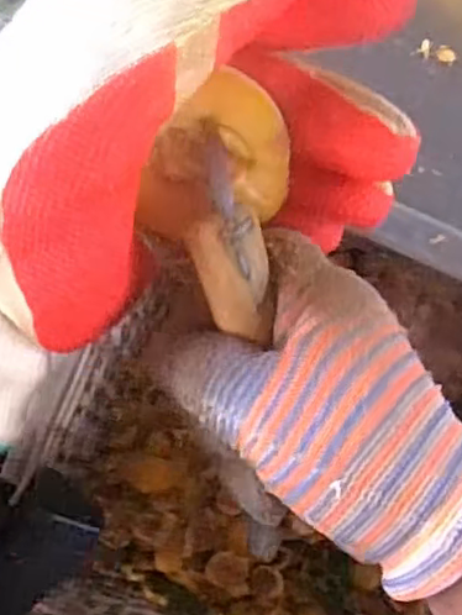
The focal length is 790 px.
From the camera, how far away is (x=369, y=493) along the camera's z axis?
22.3 centimetres

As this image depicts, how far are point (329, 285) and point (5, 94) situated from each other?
0.11m

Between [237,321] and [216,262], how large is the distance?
21mm

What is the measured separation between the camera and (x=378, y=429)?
22.4 cm

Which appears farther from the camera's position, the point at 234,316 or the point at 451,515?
the point at 234,316

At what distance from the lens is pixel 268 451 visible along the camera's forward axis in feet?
0.75

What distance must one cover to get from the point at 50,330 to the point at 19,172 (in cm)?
4.8

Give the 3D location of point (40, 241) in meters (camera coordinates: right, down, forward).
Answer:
(-0.053, -0.018, 0.224)

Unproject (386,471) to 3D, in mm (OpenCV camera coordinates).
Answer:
(44, 47, 222)

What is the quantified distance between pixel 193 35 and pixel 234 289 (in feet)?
0.24

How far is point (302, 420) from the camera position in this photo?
0.23 metres

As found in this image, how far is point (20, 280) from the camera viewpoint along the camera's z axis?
227mm

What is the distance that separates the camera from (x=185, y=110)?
0.24 m

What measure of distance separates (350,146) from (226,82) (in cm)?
4.3

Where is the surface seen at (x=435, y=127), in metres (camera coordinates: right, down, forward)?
(0.112, -0.097, 0.440)

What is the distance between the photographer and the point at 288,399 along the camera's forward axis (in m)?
0.23

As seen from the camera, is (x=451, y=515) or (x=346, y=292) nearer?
(x=451, y=515)

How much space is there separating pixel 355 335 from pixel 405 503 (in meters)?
0.05

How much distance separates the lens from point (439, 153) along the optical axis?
436 mm

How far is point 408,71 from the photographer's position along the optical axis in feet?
1.47
